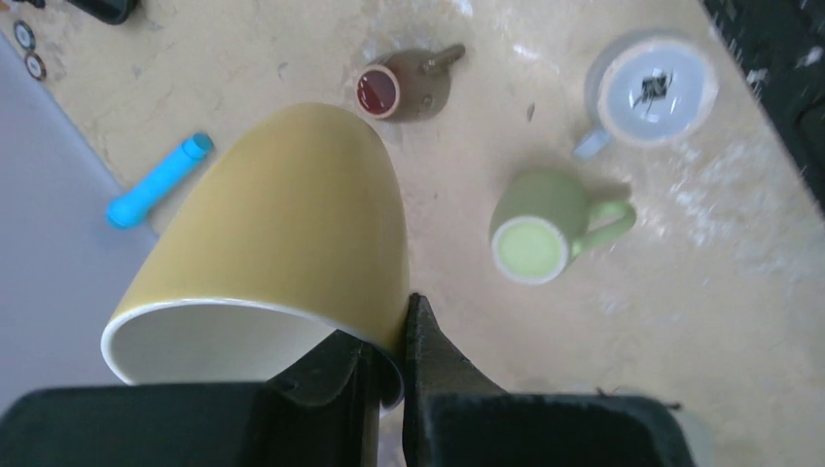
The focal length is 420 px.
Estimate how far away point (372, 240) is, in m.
0.118
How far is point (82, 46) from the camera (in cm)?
55.6
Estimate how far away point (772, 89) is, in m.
0.303
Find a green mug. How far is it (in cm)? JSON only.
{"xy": [545, 214], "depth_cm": 30.4}
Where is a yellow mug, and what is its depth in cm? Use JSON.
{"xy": [276, 268], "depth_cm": 9.6}
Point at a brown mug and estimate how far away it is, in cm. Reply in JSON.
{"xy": [402, 88], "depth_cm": 32.4}
